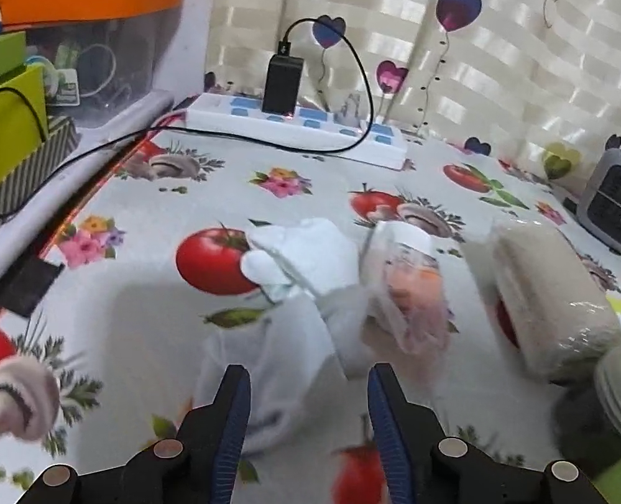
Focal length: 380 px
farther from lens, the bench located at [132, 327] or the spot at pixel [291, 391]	The bench located at [132, 327].
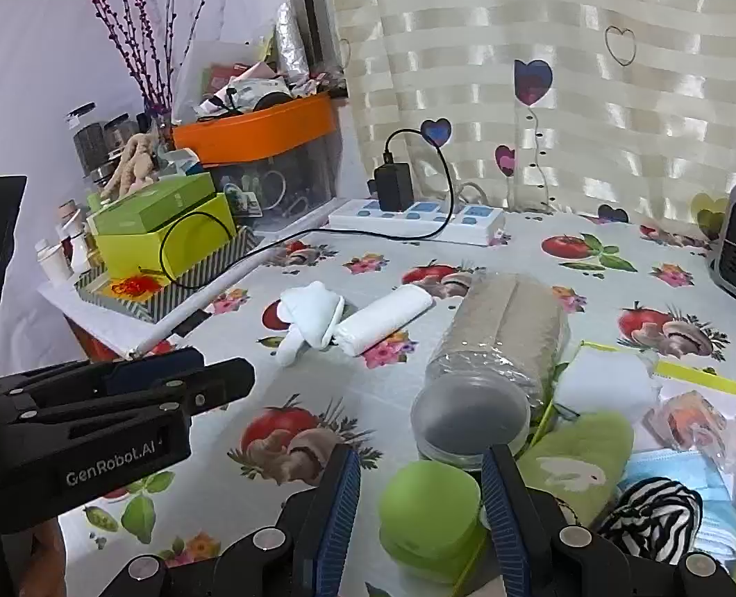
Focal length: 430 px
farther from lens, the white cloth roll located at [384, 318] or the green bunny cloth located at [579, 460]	The white cloth roll.
